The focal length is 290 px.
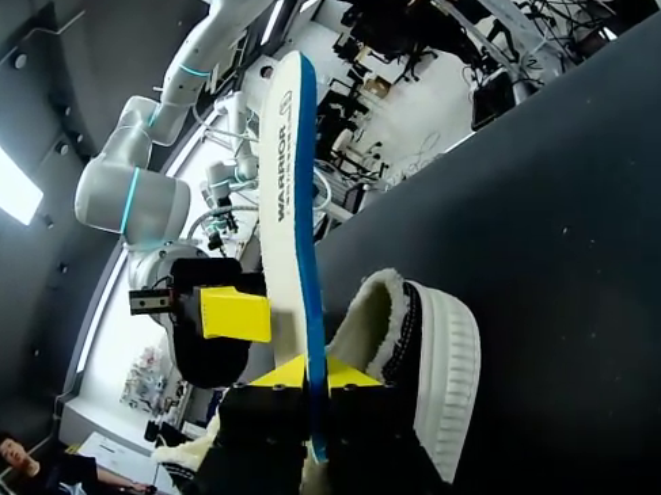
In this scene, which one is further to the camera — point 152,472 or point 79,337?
point 79,337

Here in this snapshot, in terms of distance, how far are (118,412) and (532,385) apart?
491.3cm

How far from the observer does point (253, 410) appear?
0.226ft

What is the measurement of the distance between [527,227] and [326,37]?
663.0cm

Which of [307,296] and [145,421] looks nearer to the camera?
[307,296]

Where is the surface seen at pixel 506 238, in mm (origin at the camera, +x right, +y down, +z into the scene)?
(101, -6, 143)

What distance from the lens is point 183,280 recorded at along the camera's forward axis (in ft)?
0.666

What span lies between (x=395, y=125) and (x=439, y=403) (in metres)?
3.161

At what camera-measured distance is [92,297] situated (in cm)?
309.5

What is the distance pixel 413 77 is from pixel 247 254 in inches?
118.87

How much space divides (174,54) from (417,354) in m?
4.829

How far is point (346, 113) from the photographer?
4978 mm

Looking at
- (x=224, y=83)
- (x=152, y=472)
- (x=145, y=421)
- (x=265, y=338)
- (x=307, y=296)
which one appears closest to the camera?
(x=307, y=296)

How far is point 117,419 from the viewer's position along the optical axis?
2.758 metres

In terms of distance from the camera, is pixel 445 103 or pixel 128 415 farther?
pixel 128 415

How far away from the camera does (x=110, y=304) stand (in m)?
3.342

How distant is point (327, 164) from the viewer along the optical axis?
80.35 inches

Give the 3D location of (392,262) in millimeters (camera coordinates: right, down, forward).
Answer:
(55, 13, 247)

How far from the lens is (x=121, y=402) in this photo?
3.012m

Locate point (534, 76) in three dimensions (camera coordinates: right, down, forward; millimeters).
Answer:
(806, -675, 761)

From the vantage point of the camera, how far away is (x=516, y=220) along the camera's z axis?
140 millimetres

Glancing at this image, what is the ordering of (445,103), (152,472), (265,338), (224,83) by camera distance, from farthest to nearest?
(224,83)
(152,472)
(445,103)
(265,338)

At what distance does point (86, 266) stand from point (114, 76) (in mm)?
2563
